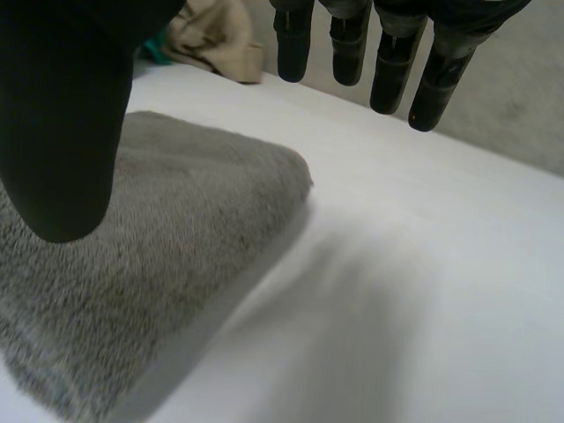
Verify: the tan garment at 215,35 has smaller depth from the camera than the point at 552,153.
No.
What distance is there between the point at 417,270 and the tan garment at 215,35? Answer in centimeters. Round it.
I get 63 cm.
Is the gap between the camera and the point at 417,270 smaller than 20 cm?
No.
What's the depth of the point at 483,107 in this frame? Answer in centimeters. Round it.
It's about 58 cm away.
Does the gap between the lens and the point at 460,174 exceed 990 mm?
No.
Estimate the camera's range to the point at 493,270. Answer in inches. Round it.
About 11 in from the camera.
